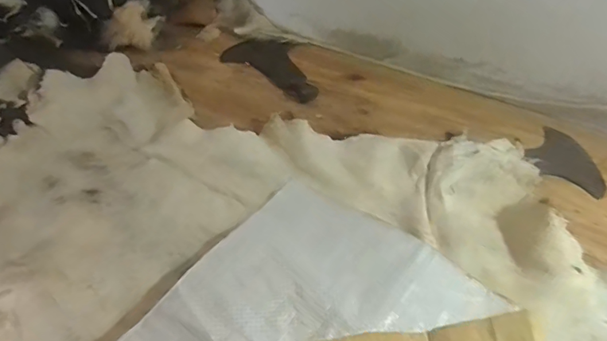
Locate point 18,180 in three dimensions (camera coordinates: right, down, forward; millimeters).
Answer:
(-290, 10, 457)

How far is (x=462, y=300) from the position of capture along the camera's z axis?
400 millimetres

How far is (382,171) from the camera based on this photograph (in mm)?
514

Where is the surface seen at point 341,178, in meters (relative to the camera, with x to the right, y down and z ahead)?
(0.042, 0.009, 0.503)

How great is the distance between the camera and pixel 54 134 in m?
0.513

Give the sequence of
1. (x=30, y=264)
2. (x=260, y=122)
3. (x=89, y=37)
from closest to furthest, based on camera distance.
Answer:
(x=30, y=264), (x=260, y=122), (x=89, y=37)

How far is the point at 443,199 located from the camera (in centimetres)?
48.7

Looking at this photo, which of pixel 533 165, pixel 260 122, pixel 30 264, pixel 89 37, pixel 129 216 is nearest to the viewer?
pixel 30 264

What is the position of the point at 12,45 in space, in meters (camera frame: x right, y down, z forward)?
(-0.363, -0.156, 0.558)

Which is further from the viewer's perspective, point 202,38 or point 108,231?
point 202,38

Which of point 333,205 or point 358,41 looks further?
point 358,41

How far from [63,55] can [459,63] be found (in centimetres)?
55.4

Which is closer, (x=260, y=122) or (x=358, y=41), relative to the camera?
(x=260, y=122)

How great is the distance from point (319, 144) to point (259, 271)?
18.5cm

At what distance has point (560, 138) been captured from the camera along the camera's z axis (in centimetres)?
58.7

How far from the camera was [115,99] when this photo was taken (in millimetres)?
560

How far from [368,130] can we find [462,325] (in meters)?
0.277

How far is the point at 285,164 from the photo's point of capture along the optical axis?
50.6cm

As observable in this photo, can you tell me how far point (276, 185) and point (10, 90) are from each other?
354mm

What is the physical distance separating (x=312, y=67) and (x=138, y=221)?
0.339m

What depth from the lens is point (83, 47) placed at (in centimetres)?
64.0

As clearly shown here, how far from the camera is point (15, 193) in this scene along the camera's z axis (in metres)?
0.445

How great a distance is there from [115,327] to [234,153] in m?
0.213
